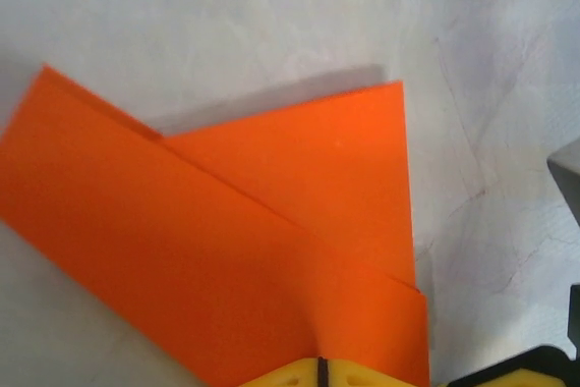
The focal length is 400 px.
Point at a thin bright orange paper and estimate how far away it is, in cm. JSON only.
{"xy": [234, 288], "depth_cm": 7.4}
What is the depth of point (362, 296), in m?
0.099
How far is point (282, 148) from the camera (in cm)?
7.7
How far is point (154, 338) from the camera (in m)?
0.066
